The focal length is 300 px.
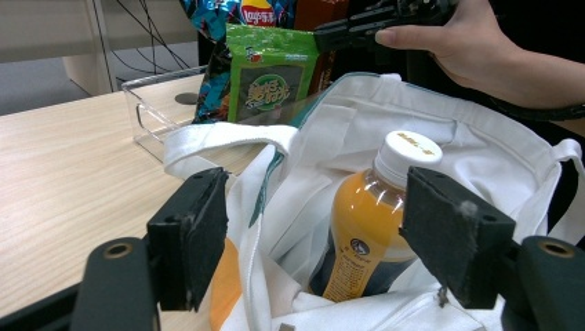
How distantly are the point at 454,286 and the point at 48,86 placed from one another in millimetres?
2301

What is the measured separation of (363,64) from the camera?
0.46m

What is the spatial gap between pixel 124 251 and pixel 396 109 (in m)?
0.31

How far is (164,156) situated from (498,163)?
332 mm

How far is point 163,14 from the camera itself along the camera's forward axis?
1.57m

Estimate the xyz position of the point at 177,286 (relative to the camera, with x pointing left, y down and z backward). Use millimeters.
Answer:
(27, 28, -70)

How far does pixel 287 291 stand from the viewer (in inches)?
8.27

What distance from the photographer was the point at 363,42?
1.067 ft

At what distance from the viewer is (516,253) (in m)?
0.07

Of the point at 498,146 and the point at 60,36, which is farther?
the point at 60,36

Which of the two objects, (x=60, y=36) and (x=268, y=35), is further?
(x=60, y=36)

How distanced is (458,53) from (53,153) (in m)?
0.46

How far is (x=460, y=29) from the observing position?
28.0cm

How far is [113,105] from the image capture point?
462 mm

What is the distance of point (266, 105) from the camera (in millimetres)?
390

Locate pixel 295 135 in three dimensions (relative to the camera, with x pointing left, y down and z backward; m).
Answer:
(-0.002, -0.019, -0.187)

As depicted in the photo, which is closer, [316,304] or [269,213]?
[316,304]

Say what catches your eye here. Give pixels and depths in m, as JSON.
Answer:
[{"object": "orange bottle", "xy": [370, 228], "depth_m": 0.161}]
